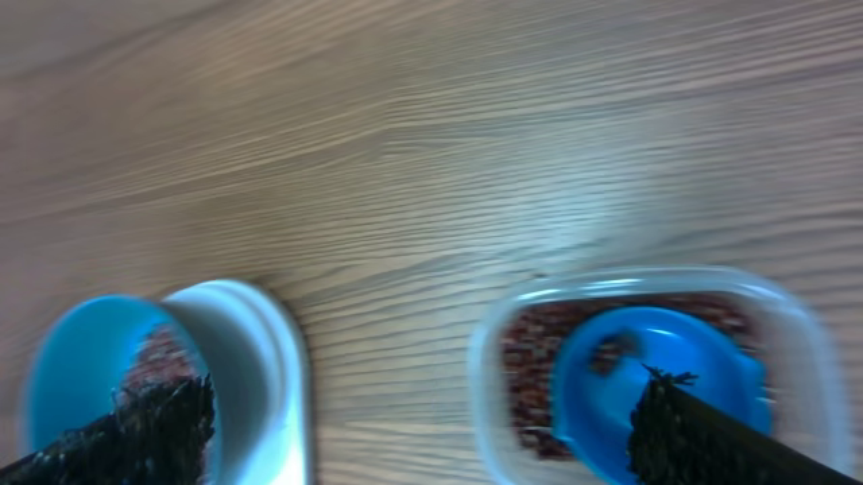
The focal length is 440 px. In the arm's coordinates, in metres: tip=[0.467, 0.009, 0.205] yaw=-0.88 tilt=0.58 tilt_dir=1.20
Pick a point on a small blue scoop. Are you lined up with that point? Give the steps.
Small blue scoop: pixel (681, 345)
Going straight down, the gripper lands at: (516, 319)
Gap right in the image ≈ 0.085 m
Gap up in the image ≈ -0.010 m
Image right, in the arm's axes = (cos(yaw), sin(yaw)) = (cos(-0.88), sin(-0.88)) = (0.637, -0.771)
Image up, in the arm's axes = (-sin(yaw), cos(yaw)) = (0.771, 0.637)
Move = gap right × image right + gap up × image up = 0.085 × (0.637, -0.771) + (-0.010) × (0.771, 0.637) = (0.046, -0.072) m
Target = tip + move = (0.467, 0.009) + (0.046, -0.072) = (0.513, -0.063) m
Length of the move = √(0.046² + (-0.072)²) = 0.085 m
Lined up (within 0.02 m)? 0.085 ≥ 0.02, so no
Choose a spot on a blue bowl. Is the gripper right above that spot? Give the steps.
Blue bowl: pixel (85, 359)
Going straight down, the gripper lands at: (516, 319)
Gap right in the image ≈ -0.308 m
Gap up in the image ≈ -0.038 m
Image right, in the arm's axes = (cos(yaw), sin(yaw)) = (cos(-0.88), sin(-0.88)) = (0.637, -0.771)
Image up, in the arm's axes = (-sin(yaw), cos(yaw)) = (0.771, 0.637)
Move = gap right × image right + gap up × image up = -0.308 × (0.637, -0.771) + (-0.038) × (0.771, 0.637) = (-0.225, 0.213) m
Target = tip + move = (0.467, 0.009) + (-0.225, 0.213) = (0.242, 0.222) m
Length of the move = √((-0.225)² + 0.213²) = 0.310 m
Lined up (within 0.02 m)? 0.310 ≥ 0.02, so no
